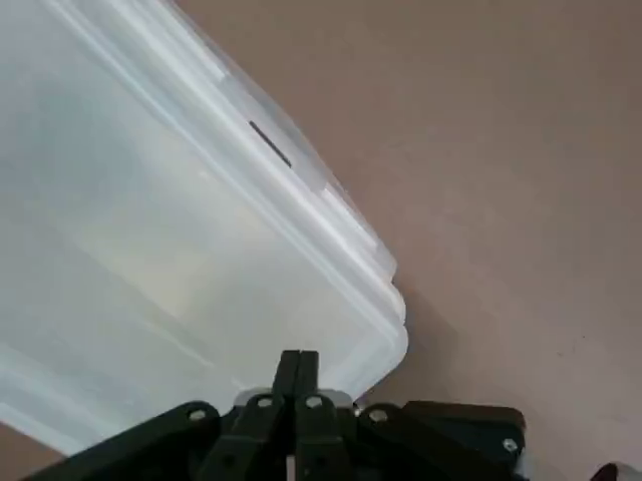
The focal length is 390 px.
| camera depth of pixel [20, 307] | 21.6 centimetres. |
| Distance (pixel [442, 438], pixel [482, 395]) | 31.7 centimetres. |
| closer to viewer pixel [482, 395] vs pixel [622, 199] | Pixel [622, 199]. |
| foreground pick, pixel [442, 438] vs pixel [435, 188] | Pixel [442, 438]. |
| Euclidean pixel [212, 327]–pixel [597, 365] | 37.1 centimetres. |
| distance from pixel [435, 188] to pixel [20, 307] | 27.5 centimetres. |
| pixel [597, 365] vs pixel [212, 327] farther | Pixel [597, 365]. |
